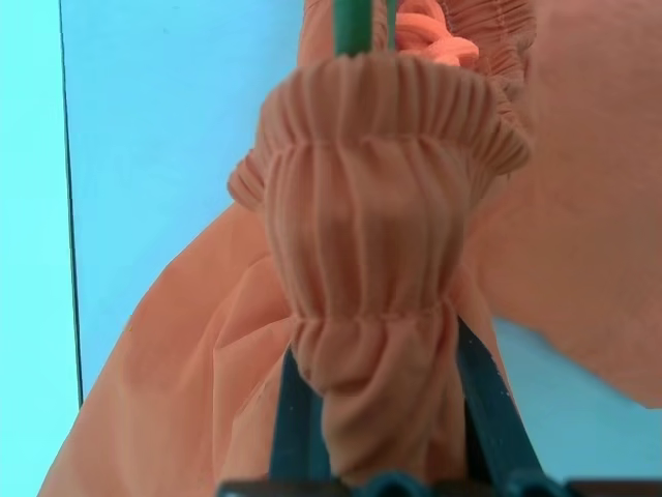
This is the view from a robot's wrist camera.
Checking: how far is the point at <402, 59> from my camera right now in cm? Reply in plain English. Along the camera's viewing axis, the point at <402, 59> is 6.5 centimeters out.
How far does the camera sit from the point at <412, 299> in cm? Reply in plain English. The distance between the lens and the point at <412, 299> is 6.5 centimeters.
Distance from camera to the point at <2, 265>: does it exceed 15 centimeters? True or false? True.
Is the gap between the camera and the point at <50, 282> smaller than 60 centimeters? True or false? True.
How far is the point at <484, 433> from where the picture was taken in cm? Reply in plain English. The range from the camera to the point at <484, 433> is 6.3 centimeters.
